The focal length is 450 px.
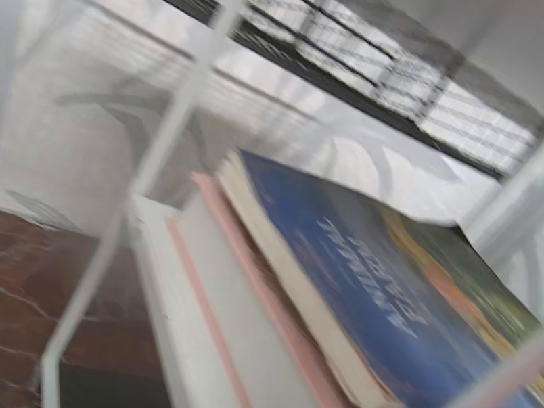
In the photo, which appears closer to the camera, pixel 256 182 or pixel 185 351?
pixel 185 351

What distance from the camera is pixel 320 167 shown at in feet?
2.221

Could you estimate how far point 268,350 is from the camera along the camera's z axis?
0.644 ft

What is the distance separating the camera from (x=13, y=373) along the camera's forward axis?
0.319m

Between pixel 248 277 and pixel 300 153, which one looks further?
pixel 300 153

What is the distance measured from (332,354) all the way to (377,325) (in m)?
0.033

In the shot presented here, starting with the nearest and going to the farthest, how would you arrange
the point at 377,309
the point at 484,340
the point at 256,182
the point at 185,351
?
the point at 185,351 → the point at 377,309 → the point at 256,182 → the point at 484,340

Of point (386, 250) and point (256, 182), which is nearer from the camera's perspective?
point (256, 182)

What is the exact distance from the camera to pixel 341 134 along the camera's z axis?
662 millimetres

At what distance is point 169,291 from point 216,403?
0.190 feet

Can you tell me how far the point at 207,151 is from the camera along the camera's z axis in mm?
579

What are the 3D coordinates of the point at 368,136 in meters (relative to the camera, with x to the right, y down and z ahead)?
(0.121, -0.087, 0.686)

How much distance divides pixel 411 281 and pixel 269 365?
0.364 feet

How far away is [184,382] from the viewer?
0.186m

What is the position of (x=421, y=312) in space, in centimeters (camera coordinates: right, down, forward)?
(6.8, 4.9, 25.0)

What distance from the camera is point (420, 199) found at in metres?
0.809

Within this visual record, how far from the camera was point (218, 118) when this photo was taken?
562 millimetres

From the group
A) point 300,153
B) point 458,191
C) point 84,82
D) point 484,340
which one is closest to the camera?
point 484,340

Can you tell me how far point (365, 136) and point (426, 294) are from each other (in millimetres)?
430

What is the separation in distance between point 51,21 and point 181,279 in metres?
0.320

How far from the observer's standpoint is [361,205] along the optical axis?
315 millimetres

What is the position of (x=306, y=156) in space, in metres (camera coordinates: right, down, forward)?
(0.040, -0.060, 0.657)

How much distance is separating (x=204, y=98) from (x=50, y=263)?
0.252 m
